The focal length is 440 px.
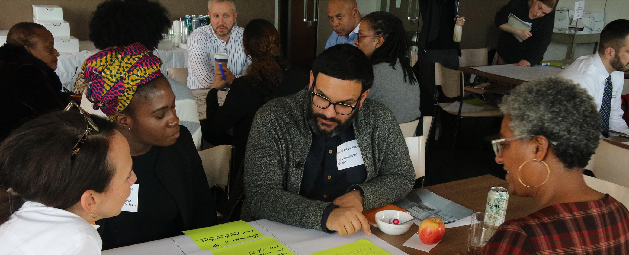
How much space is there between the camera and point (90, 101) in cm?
163

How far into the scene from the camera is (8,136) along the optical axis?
3.30 ft

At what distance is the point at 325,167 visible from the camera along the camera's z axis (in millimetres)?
1861

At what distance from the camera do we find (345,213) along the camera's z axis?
146 cm

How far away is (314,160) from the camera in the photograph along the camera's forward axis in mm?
1848

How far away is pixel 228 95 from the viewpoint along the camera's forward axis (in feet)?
9.23

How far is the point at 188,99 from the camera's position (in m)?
2.44

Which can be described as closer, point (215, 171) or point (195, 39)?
point (215, 171)

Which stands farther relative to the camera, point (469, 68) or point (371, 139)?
point (469, 68)

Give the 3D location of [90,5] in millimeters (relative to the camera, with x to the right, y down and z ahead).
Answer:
(-2937, -1598, 5812)

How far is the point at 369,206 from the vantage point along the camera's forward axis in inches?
65.4

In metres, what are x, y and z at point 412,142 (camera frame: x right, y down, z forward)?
(0.49, 0.08, 2.23)

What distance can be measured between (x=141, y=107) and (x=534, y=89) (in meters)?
1.30

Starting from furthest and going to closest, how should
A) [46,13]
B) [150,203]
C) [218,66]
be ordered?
1. [46,13]
2. [218,66]
3. [150,203]

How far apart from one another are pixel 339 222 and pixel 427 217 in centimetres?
39

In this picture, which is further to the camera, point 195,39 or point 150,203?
point 195,39

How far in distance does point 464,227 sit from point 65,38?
4.85 metres

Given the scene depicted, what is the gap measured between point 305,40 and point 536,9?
407 centimetres

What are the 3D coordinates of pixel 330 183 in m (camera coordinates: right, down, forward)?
(0.07, 0.24, 1.87)

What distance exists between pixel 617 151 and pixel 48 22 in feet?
17.9

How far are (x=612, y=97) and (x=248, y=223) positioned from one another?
2864 millimetres

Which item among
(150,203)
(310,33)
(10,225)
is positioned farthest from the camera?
(310,33)

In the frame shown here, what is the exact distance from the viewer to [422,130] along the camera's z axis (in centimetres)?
264
